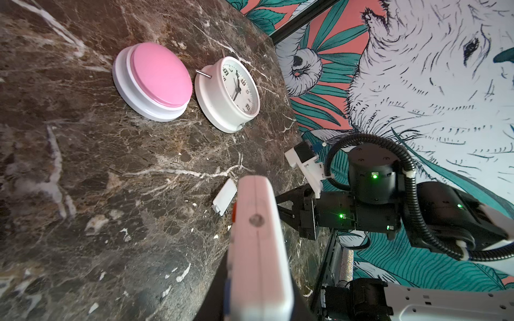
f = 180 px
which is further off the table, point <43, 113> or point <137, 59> Point <137, 59>.
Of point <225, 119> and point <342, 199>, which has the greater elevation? Point <342, 199>.
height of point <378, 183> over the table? Approximately 198 millimetres.
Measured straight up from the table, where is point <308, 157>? Approximately 111 millimetres.
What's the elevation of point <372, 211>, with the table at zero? Approximately 181 millimetres.
